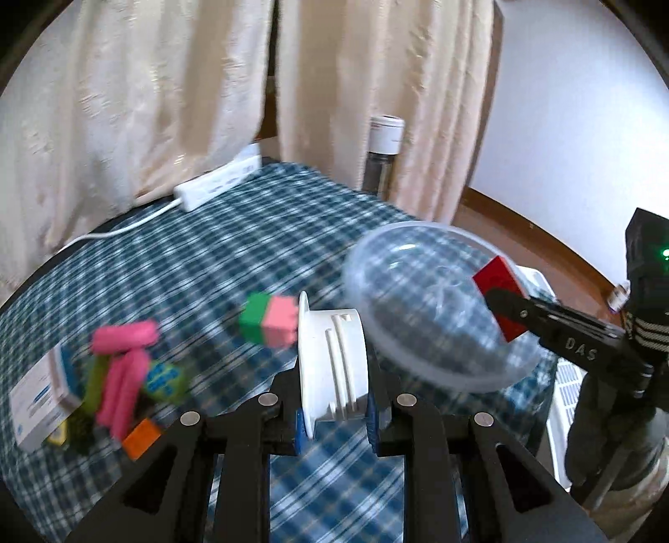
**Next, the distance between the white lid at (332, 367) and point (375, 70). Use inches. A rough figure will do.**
~23 in.

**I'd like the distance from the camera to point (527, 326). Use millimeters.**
~138 mm.

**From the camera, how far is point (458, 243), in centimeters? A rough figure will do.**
~33 cm.

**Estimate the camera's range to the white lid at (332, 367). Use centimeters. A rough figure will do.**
~9 cm.

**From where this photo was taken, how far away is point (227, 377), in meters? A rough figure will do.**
~0.19 m.

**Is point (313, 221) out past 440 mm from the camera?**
No.

